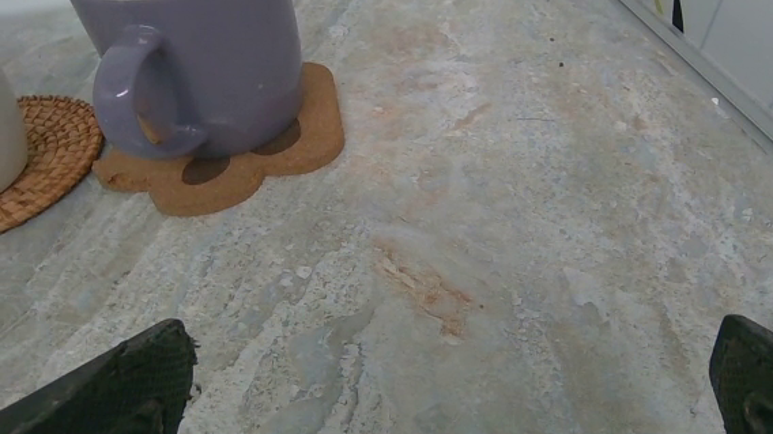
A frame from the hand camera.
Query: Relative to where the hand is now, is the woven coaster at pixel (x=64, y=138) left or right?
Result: From what I can see, left.
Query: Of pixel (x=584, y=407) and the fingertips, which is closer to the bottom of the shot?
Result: Pixel (x=584, y=407) is closer to the bottom edge than the fingertips.
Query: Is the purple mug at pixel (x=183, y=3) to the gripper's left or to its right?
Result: Should be left.
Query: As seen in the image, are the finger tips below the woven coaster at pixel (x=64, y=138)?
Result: Yes.
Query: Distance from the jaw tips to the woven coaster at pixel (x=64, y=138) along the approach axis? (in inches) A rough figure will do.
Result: About 7 inches.
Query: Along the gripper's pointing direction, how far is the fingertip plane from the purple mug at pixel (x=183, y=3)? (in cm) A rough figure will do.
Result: 13 centimetres more.
